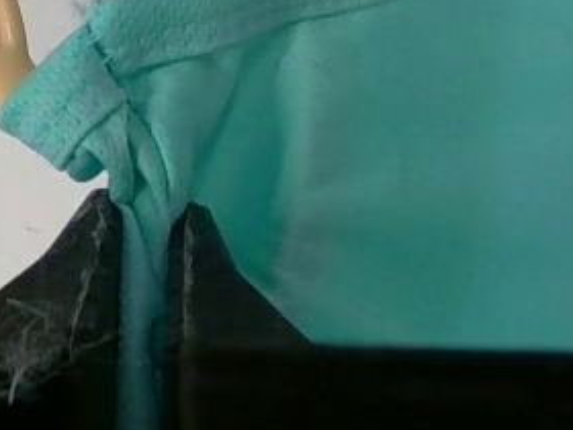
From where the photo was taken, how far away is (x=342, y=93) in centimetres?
15.3

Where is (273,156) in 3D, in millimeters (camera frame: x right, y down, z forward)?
(-3, -11, 149)

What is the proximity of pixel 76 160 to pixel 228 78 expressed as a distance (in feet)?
0.103

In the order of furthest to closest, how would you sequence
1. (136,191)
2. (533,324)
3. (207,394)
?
(533,324) > (136,191) > (207,394)

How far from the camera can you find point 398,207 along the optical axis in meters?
0.163

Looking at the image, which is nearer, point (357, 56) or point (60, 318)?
point (60, 318)

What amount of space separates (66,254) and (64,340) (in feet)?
0.098

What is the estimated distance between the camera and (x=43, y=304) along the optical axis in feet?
0.301

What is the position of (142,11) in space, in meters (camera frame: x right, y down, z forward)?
(-0.023, -0.033, 0.125)

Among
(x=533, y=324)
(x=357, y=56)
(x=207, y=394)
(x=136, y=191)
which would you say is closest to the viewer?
(x=207, y=394)

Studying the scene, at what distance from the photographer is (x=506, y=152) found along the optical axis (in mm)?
176

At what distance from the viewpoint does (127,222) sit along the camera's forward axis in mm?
124

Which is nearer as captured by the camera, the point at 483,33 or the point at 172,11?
the point at 172,11

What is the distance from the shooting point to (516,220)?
0.178 meters

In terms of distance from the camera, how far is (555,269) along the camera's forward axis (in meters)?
0.183

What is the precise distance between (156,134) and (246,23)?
0.026 metres

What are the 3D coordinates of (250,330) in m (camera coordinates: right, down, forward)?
(-0.004, 0.012, 0.087)

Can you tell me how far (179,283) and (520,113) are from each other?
104 millimetres

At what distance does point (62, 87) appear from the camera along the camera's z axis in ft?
0.397

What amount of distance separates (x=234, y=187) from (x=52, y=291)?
0.055 meters

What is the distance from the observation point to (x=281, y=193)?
0.151 meters

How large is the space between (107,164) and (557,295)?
108 millimetres

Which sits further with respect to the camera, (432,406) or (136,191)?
(136,191)
